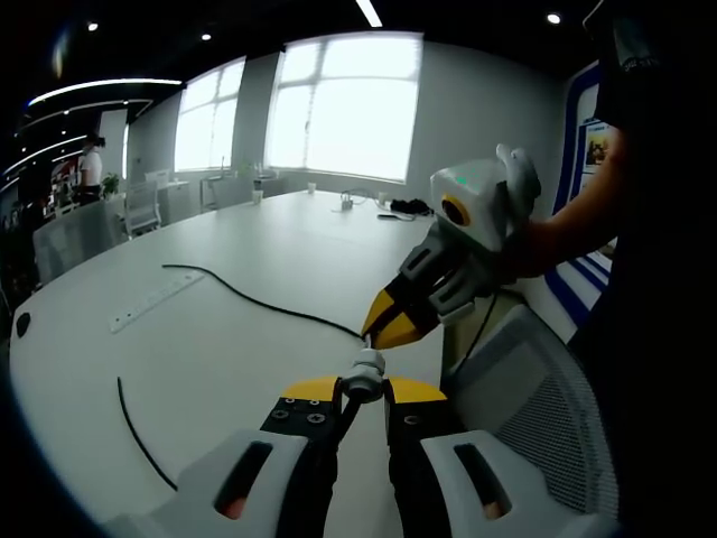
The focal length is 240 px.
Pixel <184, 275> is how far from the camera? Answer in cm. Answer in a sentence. Pixel <184, 275> sits about 50.1 cm away.
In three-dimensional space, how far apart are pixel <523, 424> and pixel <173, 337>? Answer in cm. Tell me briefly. Roughly 54.0 cm.
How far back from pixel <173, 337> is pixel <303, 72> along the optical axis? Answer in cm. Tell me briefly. 185.7 cm, approximately.
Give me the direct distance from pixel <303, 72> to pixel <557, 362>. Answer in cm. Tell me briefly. roughly 346.1 cm
